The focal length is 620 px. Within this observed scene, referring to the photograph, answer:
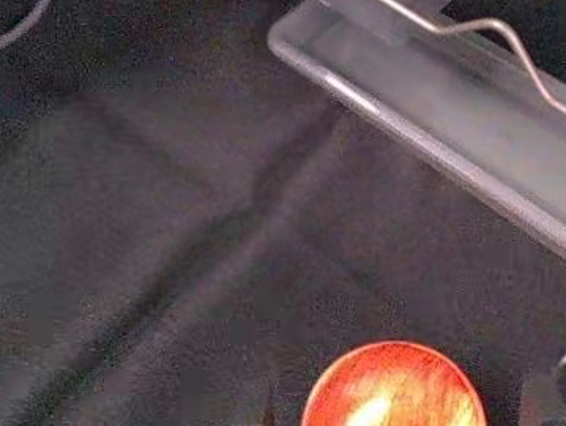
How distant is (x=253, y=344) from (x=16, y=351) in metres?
0.09

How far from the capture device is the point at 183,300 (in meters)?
0.26

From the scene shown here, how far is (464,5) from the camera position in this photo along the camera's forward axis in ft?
1.01

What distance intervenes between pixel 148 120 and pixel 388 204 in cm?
11.8

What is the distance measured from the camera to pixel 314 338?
0.24 metres

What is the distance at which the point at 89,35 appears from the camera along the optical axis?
321mm

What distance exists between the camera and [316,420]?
207 millimetres

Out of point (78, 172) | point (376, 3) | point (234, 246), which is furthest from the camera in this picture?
point (78, 172)

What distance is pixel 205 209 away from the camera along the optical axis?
0.892ft

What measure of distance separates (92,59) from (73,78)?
0.01 m

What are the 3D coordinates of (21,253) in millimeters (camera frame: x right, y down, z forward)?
(-108, 16, 274)

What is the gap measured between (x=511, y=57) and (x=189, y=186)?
6.16 inches

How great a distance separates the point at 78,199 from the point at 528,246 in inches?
7.60

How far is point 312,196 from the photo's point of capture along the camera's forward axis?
268mm

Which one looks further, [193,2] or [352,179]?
[193,2]

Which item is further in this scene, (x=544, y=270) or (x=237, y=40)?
(x=237, y=40)

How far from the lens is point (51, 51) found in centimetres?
31.9

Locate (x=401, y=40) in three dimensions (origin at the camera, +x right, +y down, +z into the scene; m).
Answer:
(0.048, -0.070, 0.244)

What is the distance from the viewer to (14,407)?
0.815 feet

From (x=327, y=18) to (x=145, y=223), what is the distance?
0.418 feet

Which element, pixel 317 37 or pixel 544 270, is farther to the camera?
pixel 317 37

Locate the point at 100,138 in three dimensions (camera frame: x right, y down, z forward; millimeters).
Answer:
(-83, -35, 293)

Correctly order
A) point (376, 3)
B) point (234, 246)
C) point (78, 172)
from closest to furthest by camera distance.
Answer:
1. point (376, 3)
2. point (234, 246)
3. point (78, 172)
